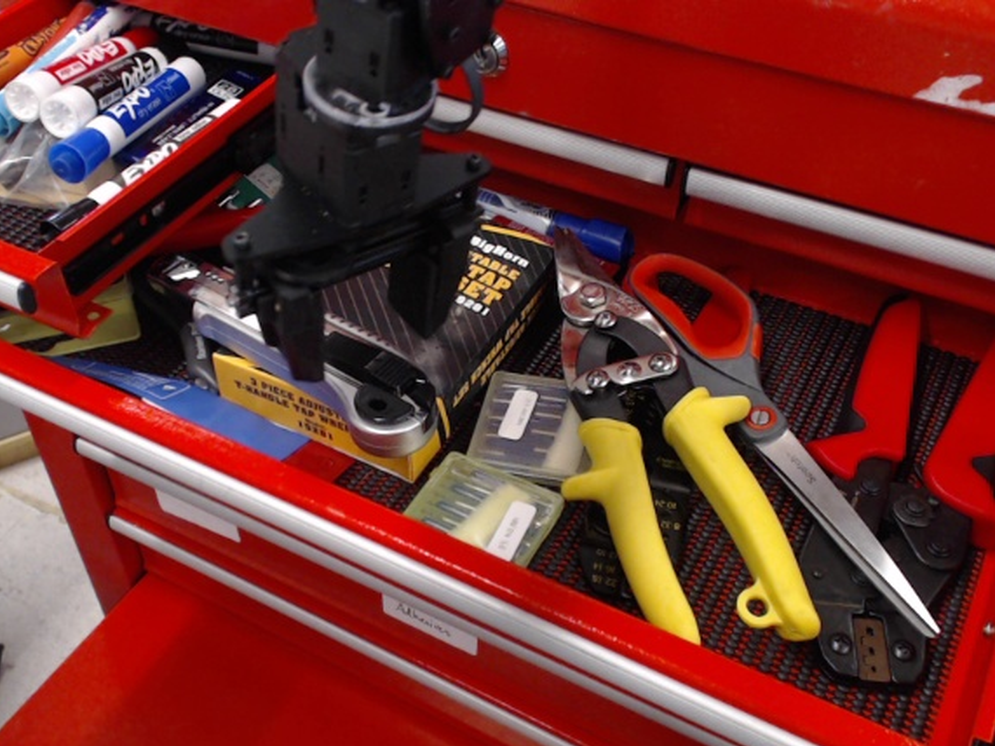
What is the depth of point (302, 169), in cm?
34.6
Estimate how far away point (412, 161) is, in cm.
33.3
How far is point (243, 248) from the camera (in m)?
0.33
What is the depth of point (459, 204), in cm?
37.2
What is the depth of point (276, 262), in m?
0.34
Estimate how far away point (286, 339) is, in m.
0.35
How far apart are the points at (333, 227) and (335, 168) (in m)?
0.02
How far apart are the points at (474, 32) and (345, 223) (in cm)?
7.1
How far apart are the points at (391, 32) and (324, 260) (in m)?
0.09
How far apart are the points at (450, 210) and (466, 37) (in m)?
0.08
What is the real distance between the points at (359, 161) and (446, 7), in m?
0.05
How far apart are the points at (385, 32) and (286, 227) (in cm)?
7.7
